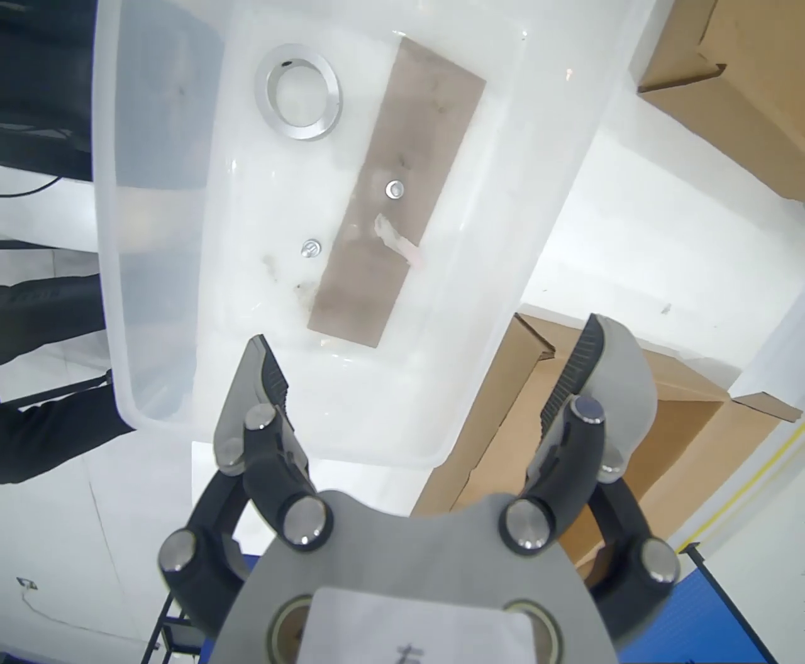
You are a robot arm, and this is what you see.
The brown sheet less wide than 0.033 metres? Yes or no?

No.

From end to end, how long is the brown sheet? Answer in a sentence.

The estimated length of the brown sheet is 0.216 metres.

